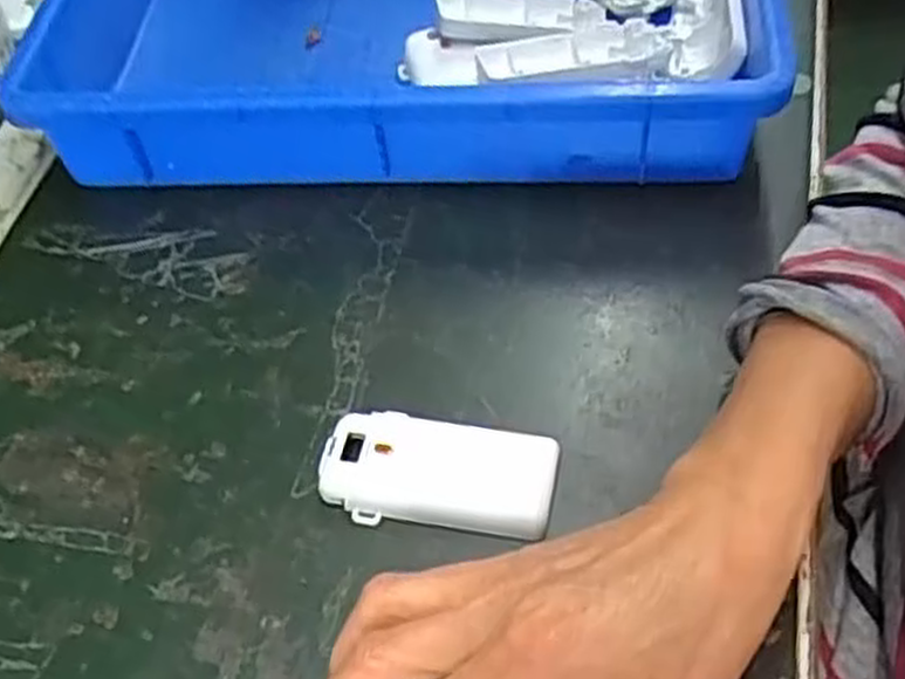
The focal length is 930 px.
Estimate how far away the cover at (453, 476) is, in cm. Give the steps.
Opposite edges: (318, 461), (554, 494)
Physical span ≈ 9.5 cm
Span in the image = √((554 − 318)² + (494 − 461)²) = 238 px
Depth = focal length × physical span ÷ span in the image = 930 × 9.5 ÷ 238 = 37.1 cm
